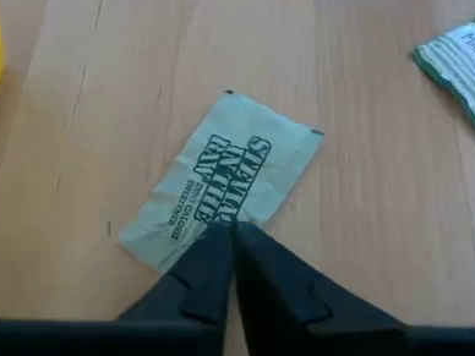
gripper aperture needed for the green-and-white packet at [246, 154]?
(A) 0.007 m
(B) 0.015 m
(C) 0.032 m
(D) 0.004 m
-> (C)
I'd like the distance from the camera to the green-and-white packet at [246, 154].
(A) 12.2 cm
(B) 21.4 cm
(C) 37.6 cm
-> (A)
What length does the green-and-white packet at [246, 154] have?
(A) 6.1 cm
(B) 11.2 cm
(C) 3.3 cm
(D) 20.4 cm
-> (A)
